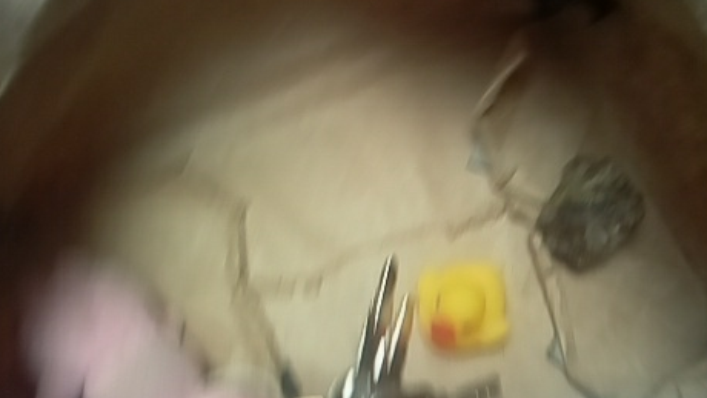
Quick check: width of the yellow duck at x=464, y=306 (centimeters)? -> 3.0cm
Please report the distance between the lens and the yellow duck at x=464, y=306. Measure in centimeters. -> 16.9cm
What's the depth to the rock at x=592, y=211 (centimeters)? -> 16.8cm
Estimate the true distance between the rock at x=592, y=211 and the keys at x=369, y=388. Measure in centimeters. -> 9.9cm
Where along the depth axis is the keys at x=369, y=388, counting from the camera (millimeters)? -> 186mm
